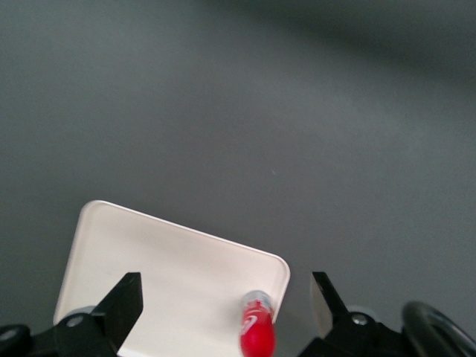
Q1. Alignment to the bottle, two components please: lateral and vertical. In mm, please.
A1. Right: 30 mm / down: 190 mm

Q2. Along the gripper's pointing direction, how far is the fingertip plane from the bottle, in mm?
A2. 213 mm

